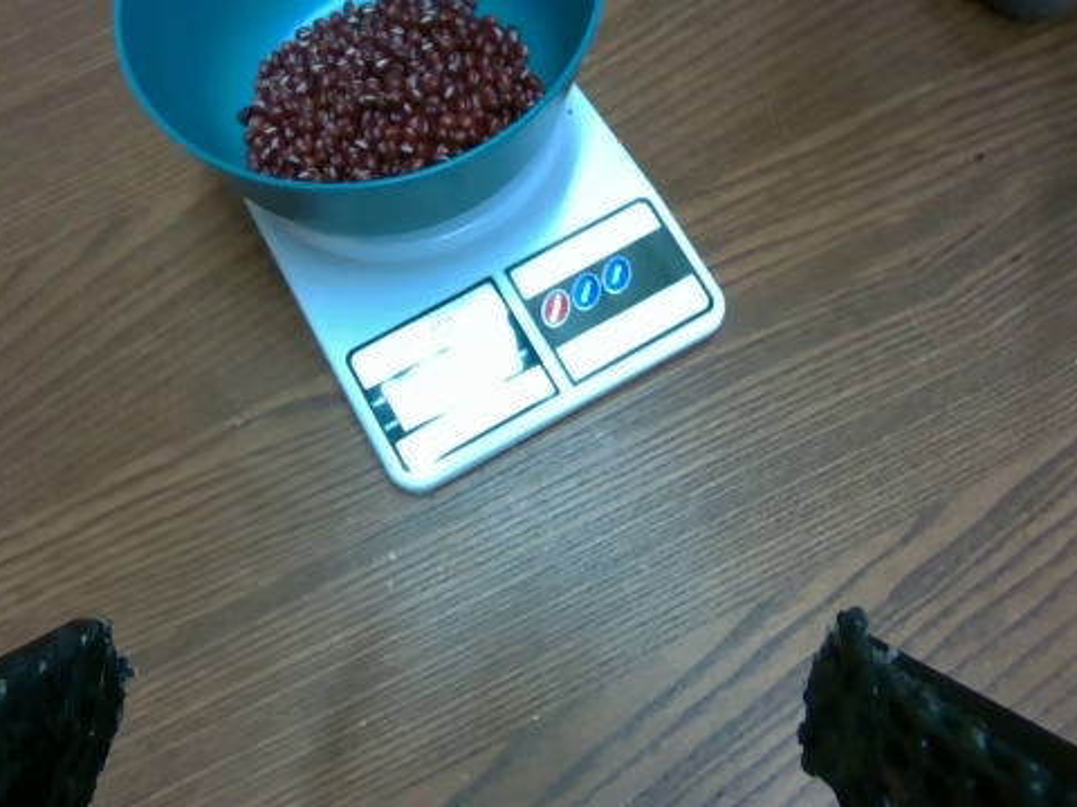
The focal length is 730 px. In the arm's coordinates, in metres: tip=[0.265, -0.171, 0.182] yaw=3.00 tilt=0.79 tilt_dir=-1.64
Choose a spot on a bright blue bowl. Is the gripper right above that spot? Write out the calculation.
Bright blue bowl: pixel (196, 43)
Spot straight below the gripper: (503, 657)
Error right in the picture ≈ -0.116 m
Error up in the picture ≈ 0.222 m
Picture right, in the arm's axes = (cos(yaw), sin(yaw)) = (cos(3.00), sin(3.00)) = (-0.990, 0.141)
Picture up, in the arm's axes = (-sin(yaw), cos(yaw)) = (-0.141, -0.990)
Move = error right · picture right + error up · picture up = -0.116 · (-0.990, 0.141) + 0.222 · (-0.141, -0.990) = (0.084, -0.236) m
Goal = tip + move = (0.265, -0.171) + (0.084, -0.236) = (0.349, -0.407) m
Length of the move = √(0.084² + (-0.236)²) = 0.251 m
Lined up (within 0.02 m)? 0.251 ≥ 0.02, so no
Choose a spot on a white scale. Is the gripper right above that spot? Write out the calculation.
White scale: pixel (490, 314)
Spot straight below the gripper: (503, 657)
Error right in the picture ≈ -0.005 m
Error up in the picture ≈ 0.130 m
Picture right, in the arm's axes = (cos(yaw), sin(yaw)) = (cos(3.00), sin(3.00)) = (-0.990, 0.141)
Picture up, in the arm's axes = (-sin(yaw), cos(yaw)) = (-0.141, -0.990)
Move = error right · picture right + error up · picture up = -0.005 · (-0.990, 0.141) + 0.130 · (-0.141, -0.990) = (-0.013, -0.129) m
Goal = tip + move = (0.265, -0.171) + (-0.013, -0.129) = (0.252, -0.300) m
Length of the move = √((-0.013)² + (-0.129)²) = 0.130 m
Lined up (within 0.02 m)? 0.130 ≥ 0.02, so no
